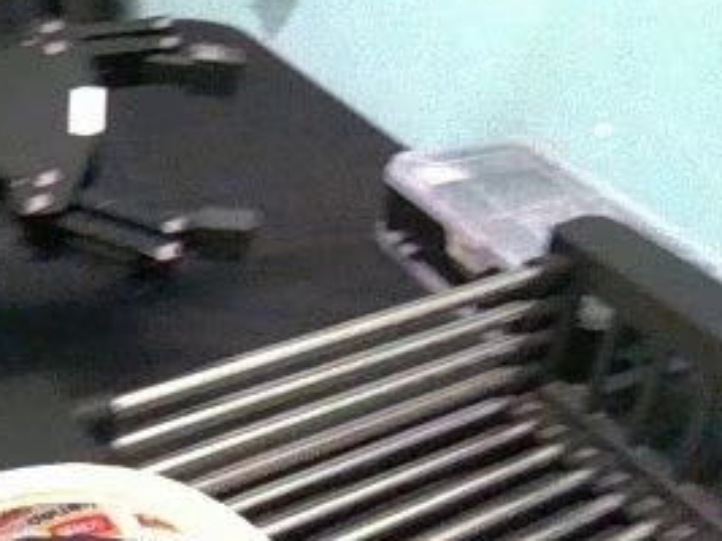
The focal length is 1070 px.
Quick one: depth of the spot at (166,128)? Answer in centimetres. 68.8
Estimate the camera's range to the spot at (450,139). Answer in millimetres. 671
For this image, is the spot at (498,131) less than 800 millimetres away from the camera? Yes.
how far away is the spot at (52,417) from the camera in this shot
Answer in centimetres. 29.3
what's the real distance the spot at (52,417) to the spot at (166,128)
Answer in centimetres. 41.8
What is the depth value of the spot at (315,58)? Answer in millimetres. 798
